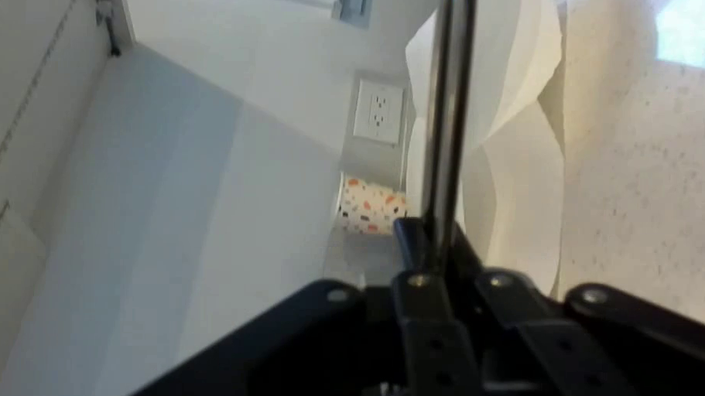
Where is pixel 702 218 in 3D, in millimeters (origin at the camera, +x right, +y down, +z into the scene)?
(152, 9, 256)

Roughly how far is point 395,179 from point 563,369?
2.809 feet

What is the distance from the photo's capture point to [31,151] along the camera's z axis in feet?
2.39

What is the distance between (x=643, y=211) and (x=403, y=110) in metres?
0.73

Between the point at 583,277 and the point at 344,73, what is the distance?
2.442 ft

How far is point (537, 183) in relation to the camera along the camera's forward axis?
42.5cm

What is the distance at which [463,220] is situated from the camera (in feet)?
1.68

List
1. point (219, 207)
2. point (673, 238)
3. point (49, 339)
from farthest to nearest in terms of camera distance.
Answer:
point (219, 207)
point (49, 339)
point (673, 238)

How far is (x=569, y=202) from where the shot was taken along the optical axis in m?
0.38

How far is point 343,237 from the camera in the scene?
87.6cm

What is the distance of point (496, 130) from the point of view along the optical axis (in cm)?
47.0

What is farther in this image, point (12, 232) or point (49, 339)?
point (49, 339)

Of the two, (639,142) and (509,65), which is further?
(509,65)

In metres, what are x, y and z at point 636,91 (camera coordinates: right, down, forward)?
(0.157, -0.059, 0.324)

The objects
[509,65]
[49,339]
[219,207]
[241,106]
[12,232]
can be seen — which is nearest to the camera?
[509,65]

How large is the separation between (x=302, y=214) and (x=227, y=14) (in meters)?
0.42

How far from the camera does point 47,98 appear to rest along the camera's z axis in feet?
2.44

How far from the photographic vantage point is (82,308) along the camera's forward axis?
753 millimetres

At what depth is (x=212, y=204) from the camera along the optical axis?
2.809 ft

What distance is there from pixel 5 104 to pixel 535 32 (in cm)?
56.3

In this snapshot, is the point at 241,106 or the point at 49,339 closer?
the point at 49,339

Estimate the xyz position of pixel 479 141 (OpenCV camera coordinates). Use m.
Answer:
(0.108, -0.048, 0.491)

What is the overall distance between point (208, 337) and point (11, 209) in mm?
298
